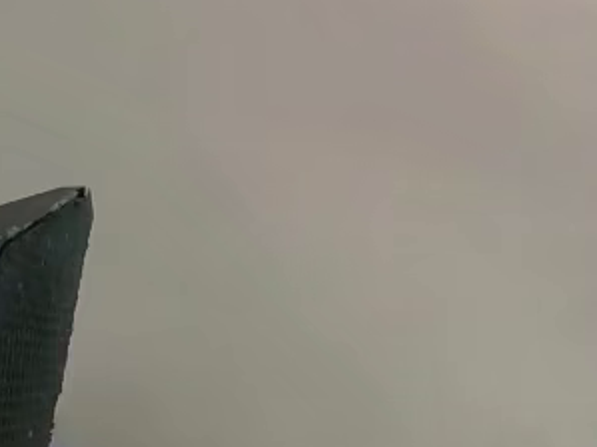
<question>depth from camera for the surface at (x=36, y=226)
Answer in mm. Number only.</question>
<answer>83</answer>
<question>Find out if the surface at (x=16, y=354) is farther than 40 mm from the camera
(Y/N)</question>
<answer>Y</answer>
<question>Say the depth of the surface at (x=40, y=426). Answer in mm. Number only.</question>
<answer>86</answer>
